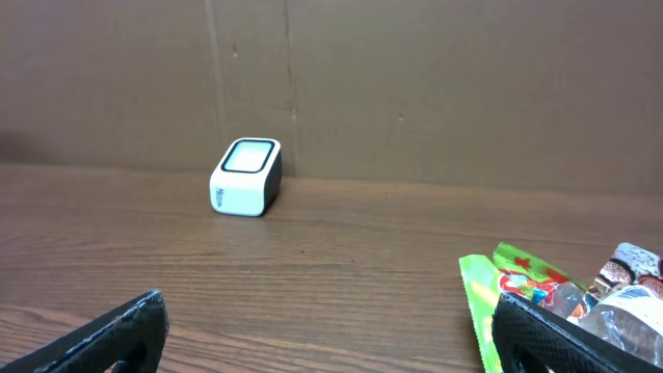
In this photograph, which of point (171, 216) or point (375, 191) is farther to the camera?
point (375, 191)

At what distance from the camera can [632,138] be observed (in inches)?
20.81

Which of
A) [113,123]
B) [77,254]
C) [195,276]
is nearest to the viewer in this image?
[195,276]

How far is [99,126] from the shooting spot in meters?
0.705

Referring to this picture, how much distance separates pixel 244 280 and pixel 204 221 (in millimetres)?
162

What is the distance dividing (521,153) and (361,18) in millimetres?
348

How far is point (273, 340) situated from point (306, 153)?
390 mm

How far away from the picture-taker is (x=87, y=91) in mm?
677

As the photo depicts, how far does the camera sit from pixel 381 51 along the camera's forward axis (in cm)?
54.6

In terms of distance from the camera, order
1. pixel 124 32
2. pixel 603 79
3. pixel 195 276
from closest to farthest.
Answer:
pixel 195 276, pixel 603 79, pixel 124 32

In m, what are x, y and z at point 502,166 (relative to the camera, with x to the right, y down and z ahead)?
(0.297, -0.034, 0.585)

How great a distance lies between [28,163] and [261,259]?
73.6cm

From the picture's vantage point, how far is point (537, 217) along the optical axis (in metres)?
0.505

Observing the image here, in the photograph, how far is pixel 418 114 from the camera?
1.890ft

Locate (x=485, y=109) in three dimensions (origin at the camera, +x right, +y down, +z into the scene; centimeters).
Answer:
(25.3, -12.6, 55.2)

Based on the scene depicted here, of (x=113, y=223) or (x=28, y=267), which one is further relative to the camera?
(x=113, y=223)

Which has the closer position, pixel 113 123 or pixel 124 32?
pixel 124 32

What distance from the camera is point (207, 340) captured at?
0.313m

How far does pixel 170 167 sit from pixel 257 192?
1.038 ft

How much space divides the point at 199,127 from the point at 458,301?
21.85 inches

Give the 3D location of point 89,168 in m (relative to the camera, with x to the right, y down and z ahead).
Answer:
(-0.527, -0.039, 0.724)

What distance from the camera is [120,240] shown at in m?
0.470

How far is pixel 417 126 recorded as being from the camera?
0.584 m
